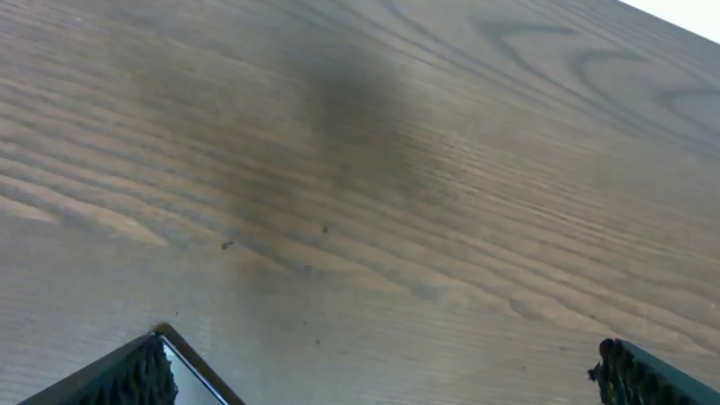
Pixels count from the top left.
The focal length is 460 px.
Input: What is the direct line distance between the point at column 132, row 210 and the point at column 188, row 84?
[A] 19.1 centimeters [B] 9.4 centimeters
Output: B
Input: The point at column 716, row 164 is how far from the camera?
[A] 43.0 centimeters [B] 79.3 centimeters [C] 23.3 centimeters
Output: A
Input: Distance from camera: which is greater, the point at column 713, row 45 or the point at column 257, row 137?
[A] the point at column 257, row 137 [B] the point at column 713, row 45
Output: B
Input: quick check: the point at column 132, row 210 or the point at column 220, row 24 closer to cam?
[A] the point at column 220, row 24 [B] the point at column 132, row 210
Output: B
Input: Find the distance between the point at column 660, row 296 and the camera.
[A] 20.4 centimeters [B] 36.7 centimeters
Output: B
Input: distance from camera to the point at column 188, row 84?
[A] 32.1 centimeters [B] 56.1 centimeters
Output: A
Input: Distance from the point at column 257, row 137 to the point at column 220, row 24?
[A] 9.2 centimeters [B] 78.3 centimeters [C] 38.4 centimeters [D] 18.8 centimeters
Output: A
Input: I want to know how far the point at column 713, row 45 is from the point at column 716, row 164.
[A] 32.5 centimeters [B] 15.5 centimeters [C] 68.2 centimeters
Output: B
